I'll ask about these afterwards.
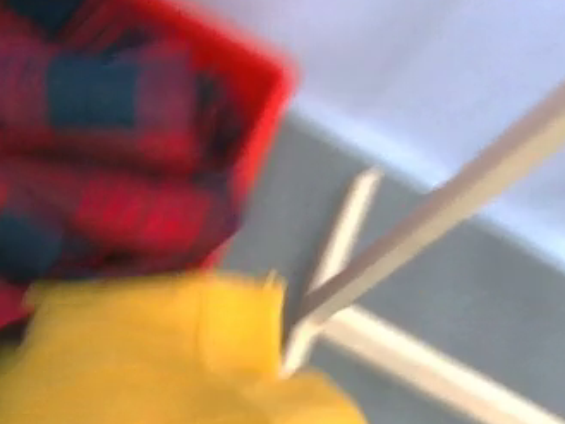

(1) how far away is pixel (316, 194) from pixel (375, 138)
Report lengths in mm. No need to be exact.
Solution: About 65 millimeters.
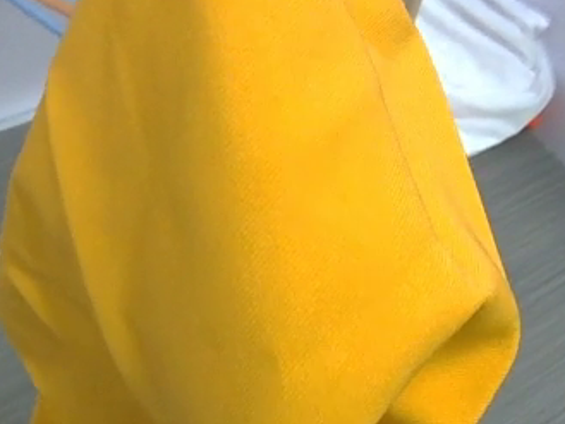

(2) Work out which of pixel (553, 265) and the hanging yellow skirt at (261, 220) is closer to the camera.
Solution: The hanging yellow skirt at (261, 220).
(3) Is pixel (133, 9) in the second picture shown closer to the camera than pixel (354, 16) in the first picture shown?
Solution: Yes.
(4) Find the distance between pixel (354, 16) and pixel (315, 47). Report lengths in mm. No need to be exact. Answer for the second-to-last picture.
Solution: About 41 millimeters.
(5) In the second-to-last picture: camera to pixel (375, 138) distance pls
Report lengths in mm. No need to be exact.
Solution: About 545 millimeters.
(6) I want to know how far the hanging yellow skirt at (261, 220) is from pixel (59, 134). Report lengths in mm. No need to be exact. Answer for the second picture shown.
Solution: About 51 millimeters.
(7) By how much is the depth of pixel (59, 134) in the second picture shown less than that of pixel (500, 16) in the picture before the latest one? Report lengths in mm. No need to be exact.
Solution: 307 millimeters.
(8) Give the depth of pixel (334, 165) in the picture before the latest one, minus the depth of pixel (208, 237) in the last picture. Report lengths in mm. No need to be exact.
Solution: 413 millimeters.
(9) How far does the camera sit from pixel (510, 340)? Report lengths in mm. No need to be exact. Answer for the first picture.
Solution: About 510 millimeters.
